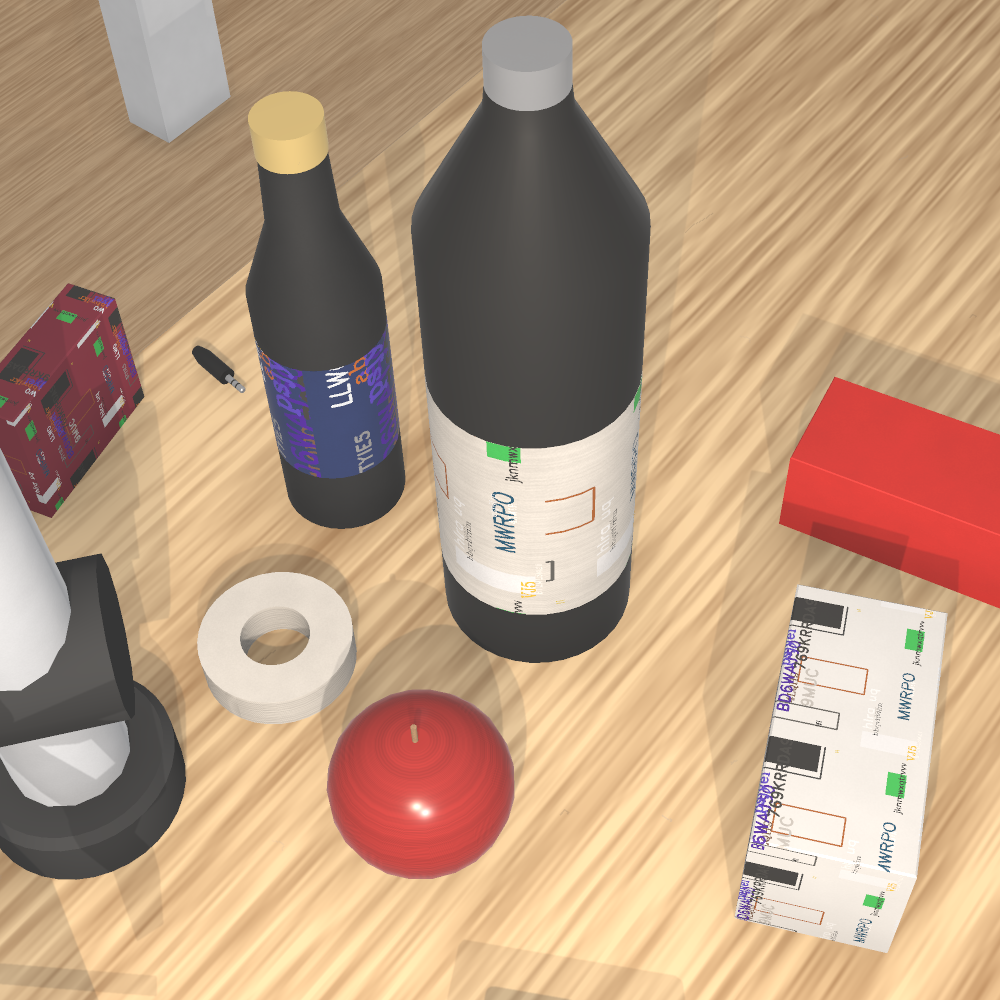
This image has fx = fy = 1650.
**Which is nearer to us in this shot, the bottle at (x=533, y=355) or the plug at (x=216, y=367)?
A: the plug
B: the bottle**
B

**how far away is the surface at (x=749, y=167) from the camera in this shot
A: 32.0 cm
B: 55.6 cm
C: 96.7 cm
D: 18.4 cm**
C

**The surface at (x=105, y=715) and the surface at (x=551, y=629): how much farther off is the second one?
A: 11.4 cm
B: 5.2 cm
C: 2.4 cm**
A

